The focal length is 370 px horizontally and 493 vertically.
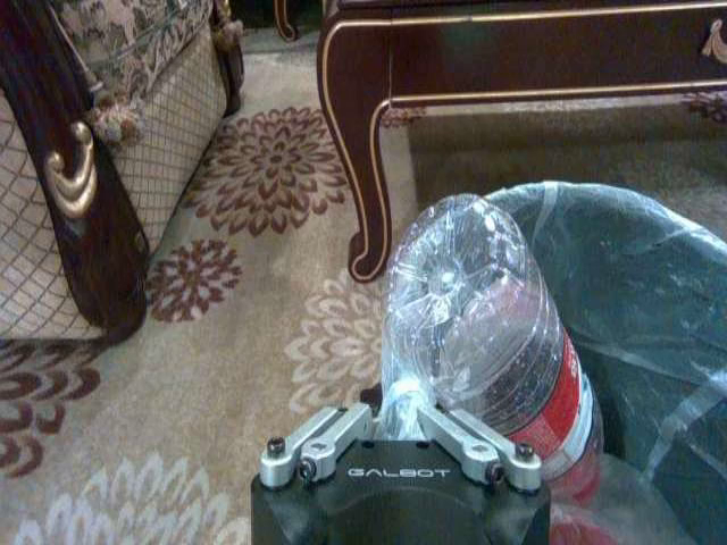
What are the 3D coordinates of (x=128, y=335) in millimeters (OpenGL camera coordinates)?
(-495, -93, -761)

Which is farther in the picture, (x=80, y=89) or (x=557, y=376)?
(x=80, y=89)

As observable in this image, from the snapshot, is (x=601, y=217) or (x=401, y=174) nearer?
(x=601, y=217)

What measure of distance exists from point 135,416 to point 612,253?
2.423 feet

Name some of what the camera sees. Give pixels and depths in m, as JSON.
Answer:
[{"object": "bin", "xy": [648, 295], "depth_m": 0.225}]

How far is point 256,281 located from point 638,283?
75.6cm

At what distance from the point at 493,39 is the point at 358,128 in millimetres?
241

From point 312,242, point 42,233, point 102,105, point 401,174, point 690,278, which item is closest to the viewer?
point 690,278

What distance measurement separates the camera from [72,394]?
68.4cm

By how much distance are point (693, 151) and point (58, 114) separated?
1.539m

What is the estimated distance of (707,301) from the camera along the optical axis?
206 millimetres

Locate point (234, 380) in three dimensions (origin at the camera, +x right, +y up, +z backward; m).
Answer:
(-0.250, -0.148, -0.694)

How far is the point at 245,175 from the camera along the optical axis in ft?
3.605

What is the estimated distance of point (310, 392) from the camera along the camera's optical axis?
26.54 inches

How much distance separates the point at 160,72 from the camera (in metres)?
0.804

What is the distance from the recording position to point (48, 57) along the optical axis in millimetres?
561

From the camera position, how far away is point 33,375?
70.9cm

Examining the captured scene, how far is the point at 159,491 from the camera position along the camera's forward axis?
577mm
